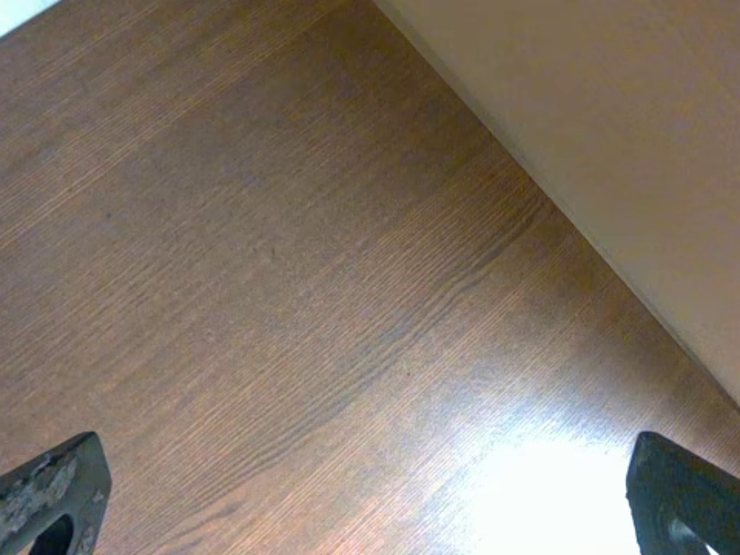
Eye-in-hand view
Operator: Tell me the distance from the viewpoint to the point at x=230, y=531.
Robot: roughly 38.3 cm
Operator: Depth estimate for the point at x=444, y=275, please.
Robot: roughly 43.5 cm
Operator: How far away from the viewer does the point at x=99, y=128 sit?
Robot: roughly 41.7 cm
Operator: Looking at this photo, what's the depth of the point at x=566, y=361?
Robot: roughly 43.8 cm
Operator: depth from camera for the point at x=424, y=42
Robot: roughly 45.5 cm
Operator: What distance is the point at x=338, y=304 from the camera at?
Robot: roughly 42.0 cm
